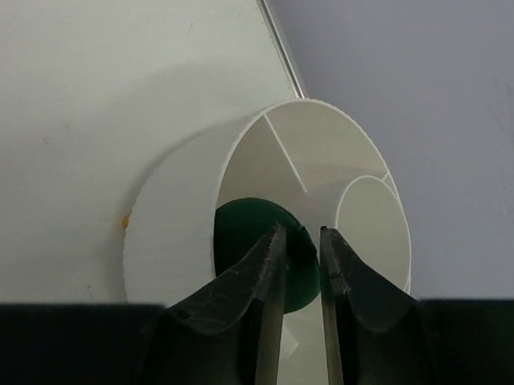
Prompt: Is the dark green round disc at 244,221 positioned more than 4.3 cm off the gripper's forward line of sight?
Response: No

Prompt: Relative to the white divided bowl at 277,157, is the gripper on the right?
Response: Yes

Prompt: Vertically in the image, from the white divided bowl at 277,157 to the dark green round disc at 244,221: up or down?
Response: Down

